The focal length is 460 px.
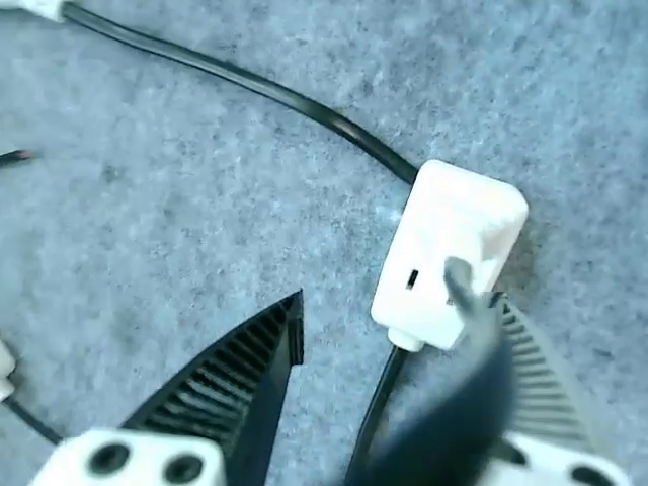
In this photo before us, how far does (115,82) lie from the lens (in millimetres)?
163

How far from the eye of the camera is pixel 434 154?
137mm

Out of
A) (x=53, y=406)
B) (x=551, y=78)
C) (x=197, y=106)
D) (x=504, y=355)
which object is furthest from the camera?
(x=53, y=406)

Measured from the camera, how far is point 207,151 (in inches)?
6.25

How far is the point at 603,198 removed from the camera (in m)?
0.127

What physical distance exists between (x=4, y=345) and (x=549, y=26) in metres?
0.237

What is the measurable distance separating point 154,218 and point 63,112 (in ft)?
0.173

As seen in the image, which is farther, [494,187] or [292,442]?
[292,442]

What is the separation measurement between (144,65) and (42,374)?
143mm

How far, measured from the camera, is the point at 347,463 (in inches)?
6.76

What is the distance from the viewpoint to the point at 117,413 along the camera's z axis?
19.7cm

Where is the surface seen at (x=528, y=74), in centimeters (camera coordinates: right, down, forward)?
(5.6, -4.6, 12.5)

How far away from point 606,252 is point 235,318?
123 mm

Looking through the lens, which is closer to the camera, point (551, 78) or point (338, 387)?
point (551, 78)

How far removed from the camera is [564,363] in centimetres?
9.7

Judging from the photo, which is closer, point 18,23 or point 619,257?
point 619,257

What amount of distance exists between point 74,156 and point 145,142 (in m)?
0.033

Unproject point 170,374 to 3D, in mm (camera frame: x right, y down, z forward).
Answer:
(-61, 52, 185)

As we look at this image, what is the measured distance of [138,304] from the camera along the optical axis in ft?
0.594

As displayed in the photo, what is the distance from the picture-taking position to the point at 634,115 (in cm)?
12.0

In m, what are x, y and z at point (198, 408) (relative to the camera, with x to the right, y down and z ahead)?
(-0.023, 0.031, 0.086)

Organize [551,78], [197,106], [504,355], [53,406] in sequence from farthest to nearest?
[53,406] > [197,106] > [551,78] > [504,355]

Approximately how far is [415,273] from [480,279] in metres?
0.018
